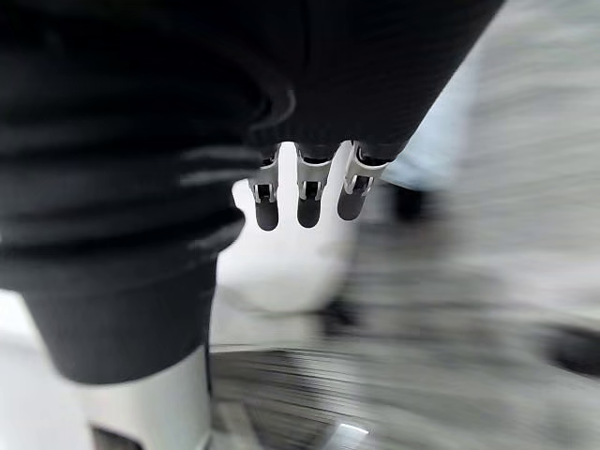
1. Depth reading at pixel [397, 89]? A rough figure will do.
61 millimeters
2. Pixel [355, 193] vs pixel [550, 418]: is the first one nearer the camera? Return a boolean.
true
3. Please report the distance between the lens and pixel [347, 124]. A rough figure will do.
73 millimeters
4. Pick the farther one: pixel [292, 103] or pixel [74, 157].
pixel [292, 103]
